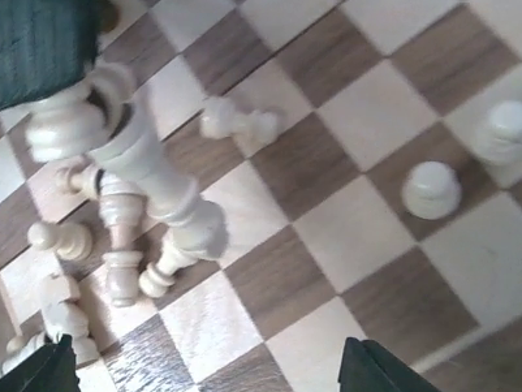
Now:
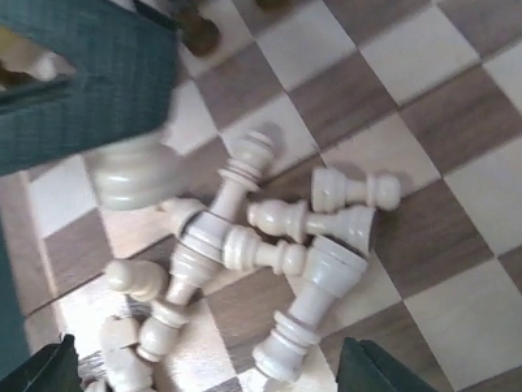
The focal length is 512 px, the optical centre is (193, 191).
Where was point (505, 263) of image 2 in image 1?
[371, 177]
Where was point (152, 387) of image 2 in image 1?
[89, 336]
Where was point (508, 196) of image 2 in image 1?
[369, 118]
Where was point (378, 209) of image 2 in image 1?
[262, 145]
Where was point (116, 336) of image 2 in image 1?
[53, 293]
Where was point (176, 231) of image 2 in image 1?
[91, 194]
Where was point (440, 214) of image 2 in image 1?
[315, 143]
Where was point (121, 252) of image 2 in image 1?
[50, 218]
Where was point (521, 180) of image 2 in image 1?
[378, 103]
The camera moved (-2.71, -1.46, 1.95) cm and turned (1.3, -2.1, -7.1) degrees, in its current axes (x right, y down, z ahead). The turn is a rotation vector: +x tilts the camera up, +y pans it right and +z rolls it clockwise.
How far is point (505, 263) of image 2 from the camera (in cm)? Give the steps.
Same point in image 1: (371, 177)
Lens distortion: small
Corrected for the turn = (371, 177) rotated by (-1.3, 2.1, 7.1) degrees = (392, 212)
Disparity in x = 392 - 505 = -113 px
Pixels from centre = 392 - 193 = 199 px
Depth = (focal length · move right - pixels from centre · move ahead) / disparity = (512 · (-2.71) - 199 · 1.95) / (-113) = (-1387.52 - 388.05) / (-113) = -1775.57 / (-113) = 15.7 cm
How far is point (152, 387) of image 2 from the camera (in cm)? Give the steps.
Same point in image 1: (89, 336)
Lens distortion: small
Corrected for the turn = (89, 336) rotated by (-1.3, 2.1, 7.1) degrees = (90, 335)
Disparity in x = 90 - 152 = -62 px
Pixels from centre = 90 - 193 = -103 px
Depth = (focal length · move right - pixels from centre · move ahead) / disparity = (512 · (-2.71) - (-103) · 1.95) / (-62) = (-1387.52 - (-200.85)) / (-62) = -1186.67 / (-62) = 19.1 cm
